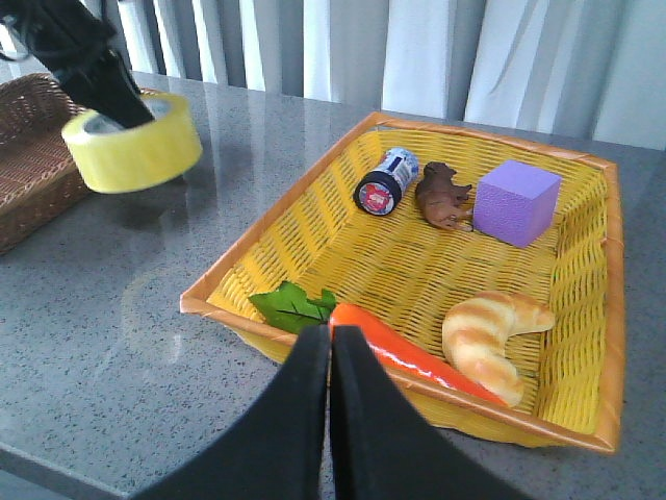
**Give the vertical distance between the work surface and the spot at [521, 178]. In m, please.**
0.069 m.

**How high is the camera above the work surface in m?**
0.333 m.

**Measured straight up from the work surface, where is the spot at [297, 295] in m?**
0.061 m.

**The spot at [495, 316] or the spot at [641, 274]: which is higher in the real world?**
The spot at [495, 316].

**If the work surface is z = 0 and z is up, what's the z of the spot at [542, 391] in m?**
0.020 m.

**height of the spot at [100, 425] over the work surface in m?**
0.000 m.

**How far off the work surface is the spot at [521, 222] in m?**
0.040 m.

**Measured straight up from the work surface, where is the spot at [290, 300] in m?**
0.061 m.

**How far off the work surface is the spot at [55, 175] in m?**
0.065 m.

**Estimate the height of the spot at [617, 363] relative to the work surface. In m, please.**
0.076 m.

